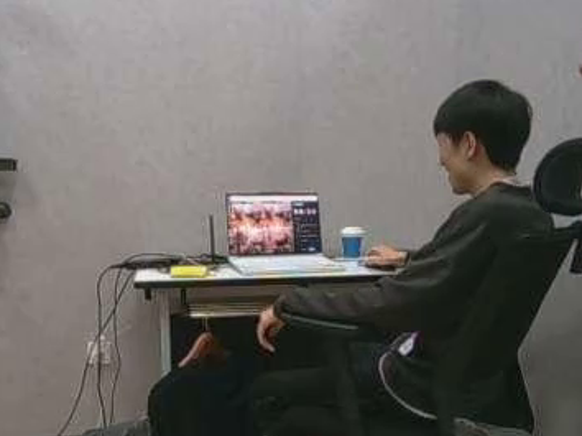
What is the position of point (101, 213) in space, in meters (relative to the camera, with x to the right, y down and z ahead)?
(-0.712, -0.017, 2.401)

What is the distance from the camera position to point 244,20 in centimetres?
247.5

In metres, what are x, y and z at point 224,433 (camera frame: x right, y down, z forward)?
(-0.211, 0.681, 1.972)

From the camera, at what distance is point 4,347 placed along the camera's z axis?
7.708 ft

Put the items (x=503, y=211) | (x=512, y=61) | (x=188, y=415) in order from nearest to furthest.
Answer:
(x=503, y=211) < (x=188, y=415) < (x=512, y=61)

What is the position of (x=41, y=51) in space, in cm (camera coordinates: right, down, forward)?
(-89.3, -59.2, 233.6)

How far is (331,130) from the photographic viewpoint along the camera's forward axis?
2561 millimetres

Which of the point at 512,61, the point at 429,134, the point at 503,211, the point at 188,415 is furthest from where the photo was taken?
the point at 429,134

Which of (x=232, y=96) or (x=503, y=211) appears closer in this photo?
(x=503, y=211)

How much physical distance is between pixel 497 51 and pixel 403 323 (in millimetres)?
1331

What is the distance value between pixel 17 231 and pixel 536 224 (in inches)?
71.51

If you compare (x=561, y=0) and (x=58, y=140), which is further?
(x=58, y=140)

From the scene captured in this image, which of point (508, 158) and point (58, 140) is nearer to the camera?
point (508, 158)

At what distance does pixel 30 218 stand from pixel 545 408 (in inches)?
74.62

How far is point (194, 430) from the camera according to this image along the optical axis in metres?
1.904

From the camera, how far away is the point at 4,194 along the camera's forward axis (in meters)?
2.329

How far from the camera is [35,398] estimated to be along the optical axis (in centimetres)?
238.0

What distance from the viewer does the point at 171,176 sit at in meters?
2.447

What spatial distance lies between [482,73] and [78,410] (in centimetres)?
197.0

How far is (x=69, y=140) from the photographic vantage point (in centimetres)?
236.8

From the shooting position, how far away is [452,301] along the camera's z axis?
4.482 ft

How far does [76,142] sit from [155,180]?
1.032 feet

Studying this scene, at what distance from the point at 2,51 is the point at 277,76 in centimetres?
99.2
